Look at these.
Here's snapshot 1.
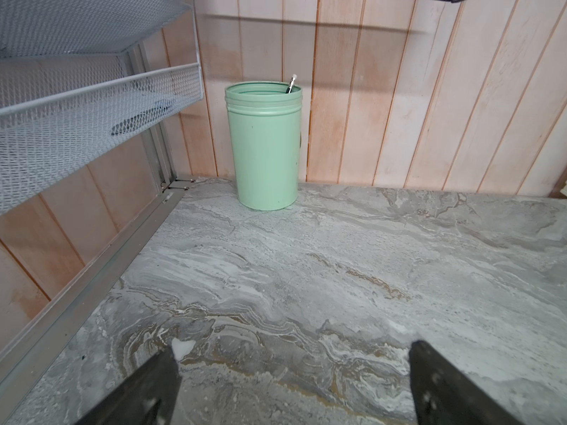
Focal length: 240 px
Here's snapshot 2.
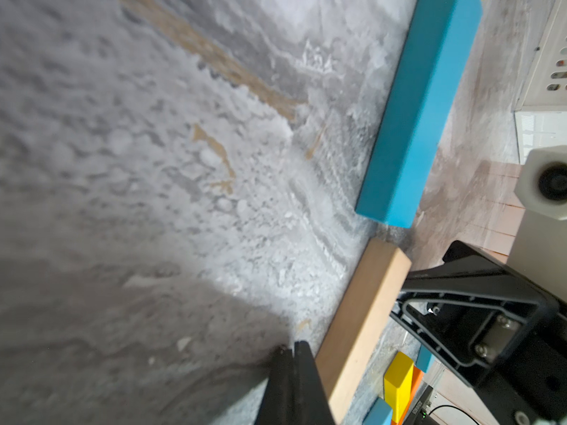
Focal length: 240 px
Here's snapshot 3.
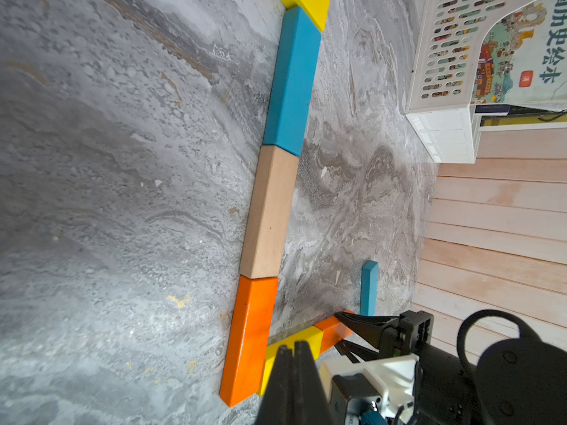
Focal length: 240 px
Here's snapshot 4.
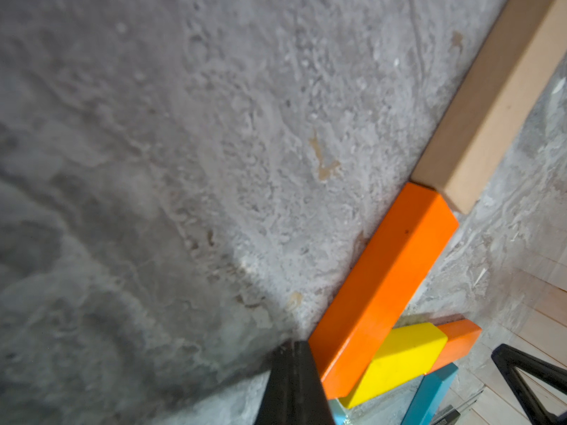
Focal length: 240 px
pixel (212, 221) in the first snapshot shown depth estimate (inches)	14.2
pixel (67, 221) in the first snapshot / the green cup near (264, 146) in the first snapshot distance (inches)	9.8
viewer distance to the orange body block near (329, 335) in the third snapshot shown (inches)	10.7
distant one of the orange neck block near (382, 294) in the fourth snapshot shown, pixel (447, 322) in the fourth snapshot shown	pixel (447, 322) in the fourth snapshot shown
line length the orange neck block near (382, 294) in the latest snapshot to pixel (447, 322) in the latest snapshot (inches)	6.1
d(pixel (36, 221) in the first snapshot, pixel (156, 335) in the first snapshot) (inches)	7.0
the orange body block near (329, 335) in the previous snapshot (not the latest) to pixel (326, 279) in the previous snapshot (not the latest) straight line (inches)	2.3
